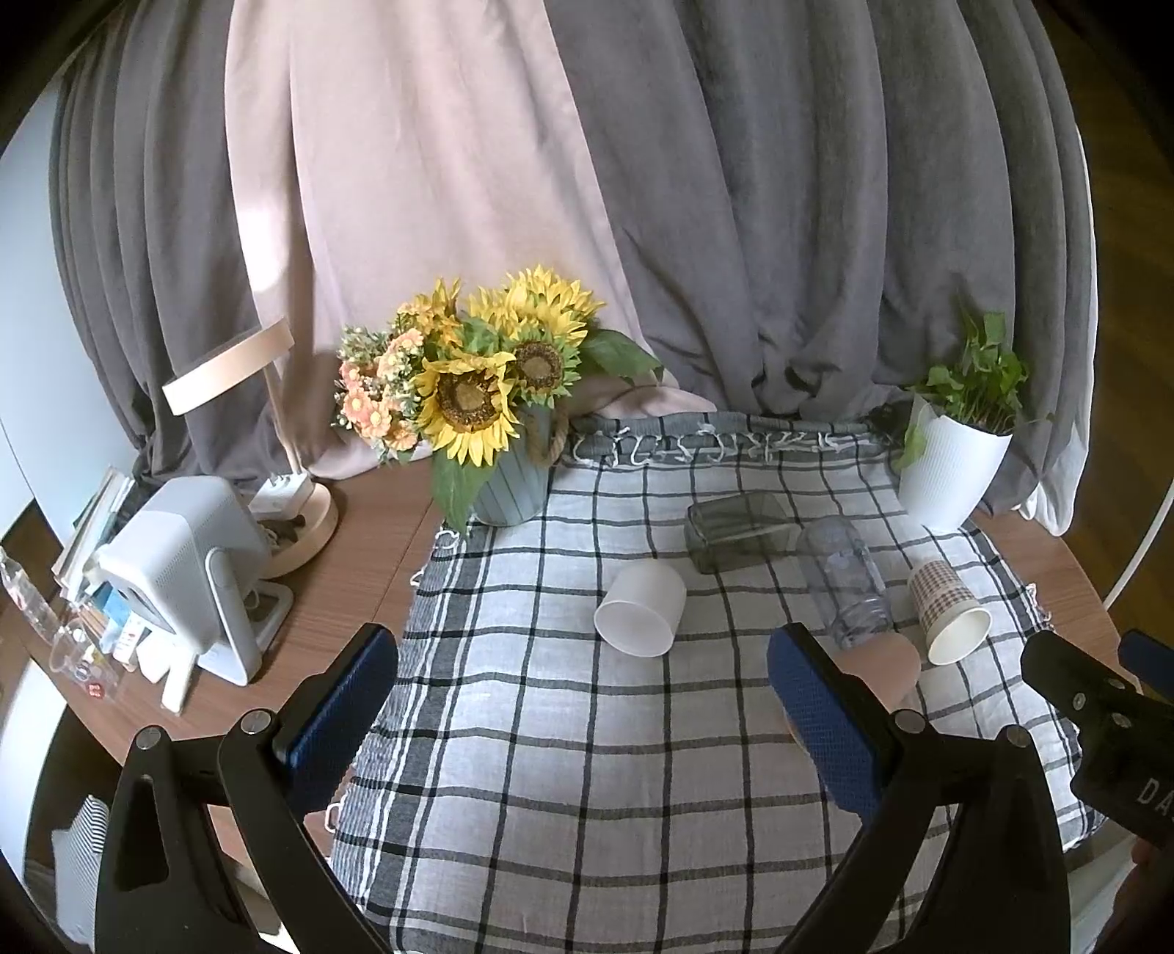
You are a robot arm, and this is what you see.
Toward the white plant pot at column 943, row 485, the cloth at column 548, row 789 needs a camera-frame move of 17.7 inches to the right, 9.1 inches up and 4.7 inches forward.
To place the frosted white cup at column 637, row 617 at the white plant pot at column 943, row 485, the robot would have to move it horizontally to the right in the image.
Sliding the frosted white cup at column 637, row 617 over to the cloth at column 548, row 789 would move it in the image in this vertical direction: down.
